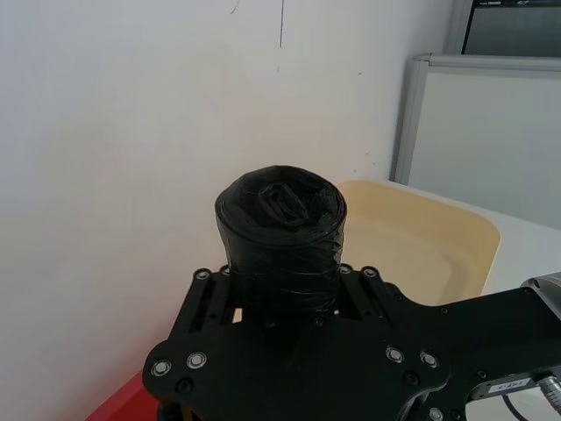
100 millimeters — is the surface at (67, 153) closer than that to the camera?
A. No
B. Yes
A. No
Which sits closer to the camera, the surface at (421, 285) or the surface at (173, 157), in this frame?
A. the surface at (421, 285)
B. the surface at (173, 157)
B. the surface at (173, 157)
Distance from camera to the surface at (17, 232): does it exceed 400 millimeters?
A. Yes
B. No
B. No
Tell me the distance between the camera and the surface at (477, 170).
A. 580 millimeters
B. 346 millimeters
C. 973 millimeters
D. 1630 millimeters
C. 973 millimeters
